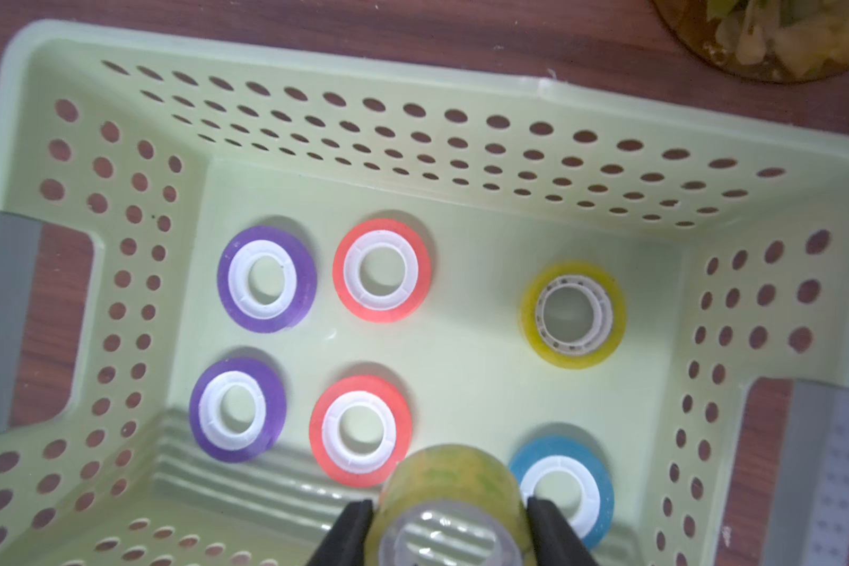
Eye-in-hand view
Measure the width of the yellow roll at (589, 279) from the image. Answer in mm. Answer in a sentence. Edge to edge, the yellow roll at (589, 279) spans 52 mm.
